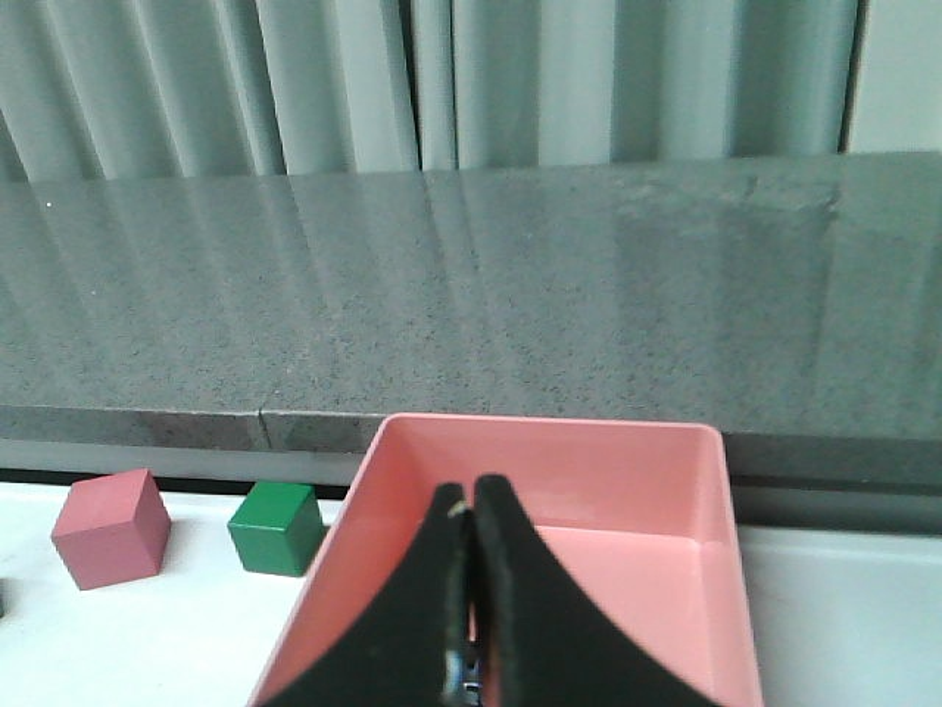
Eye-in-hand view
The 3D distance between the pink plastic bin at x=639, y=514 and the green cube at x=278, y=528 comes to twenty-six centimetres.
